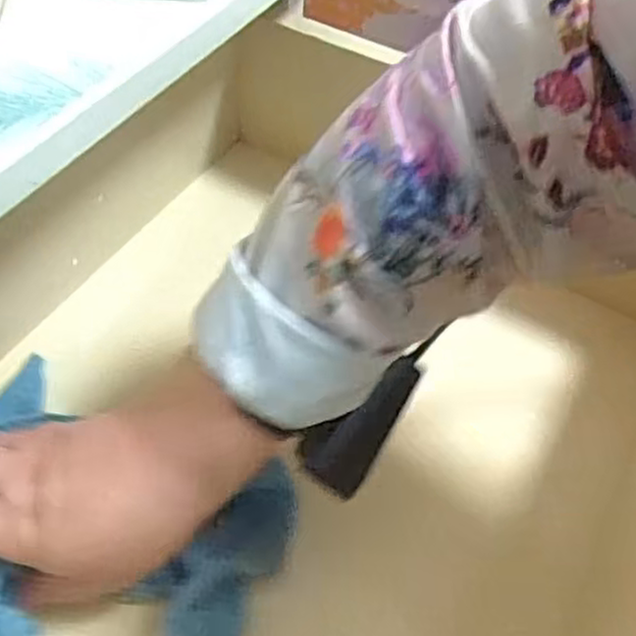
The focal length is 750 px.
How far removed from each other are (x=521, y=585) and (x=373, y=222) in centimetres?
20.3

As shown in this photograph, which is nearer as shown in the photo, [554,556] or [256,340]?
[256,340]

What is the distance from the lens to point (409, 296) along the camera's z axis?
0.283 m

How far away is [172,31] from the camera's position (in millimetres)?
348

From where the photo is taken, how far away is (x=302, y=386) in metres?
0.292

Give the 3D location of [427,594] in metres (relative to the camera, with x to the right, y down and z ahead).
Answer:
(0.049, 0.126, 0.373)

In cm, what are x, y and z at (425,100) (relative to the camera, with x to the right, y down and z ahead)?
(3.7, -7.6, 25.8)

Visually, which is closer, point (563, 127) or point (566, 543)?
point (563, 127)

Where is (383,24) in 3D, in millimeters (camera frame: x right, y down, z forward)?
(46, -207, 513)

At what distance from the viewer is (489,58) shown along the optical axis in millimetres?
248

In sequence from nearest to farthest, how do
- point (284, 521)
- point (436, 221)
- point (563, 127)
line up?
point (563, 127) → point (436, 221) → point (284, 521)

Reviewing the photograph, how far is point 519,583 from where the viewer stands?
0.375m

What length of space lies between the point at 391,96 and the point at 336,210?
4.6cm

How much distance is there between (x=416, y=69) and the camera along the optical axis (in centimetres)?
26.4

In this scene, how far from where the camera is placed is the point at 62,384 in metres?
0.404

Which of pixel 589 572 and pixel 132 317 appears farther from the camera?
pixel 132 317

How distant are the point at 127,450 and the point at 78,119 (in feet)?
0.475

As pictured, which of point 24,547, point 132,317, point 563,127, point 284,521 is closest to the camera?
point 563,127

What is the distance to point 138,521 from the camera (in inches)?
12.44

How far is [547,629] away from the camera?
364 mm

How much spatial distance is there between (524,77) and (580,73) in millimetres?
18

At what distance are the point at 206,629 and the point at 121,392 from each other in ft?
0.428

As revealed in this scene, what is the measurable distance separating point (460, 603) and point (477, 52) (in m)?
0.251
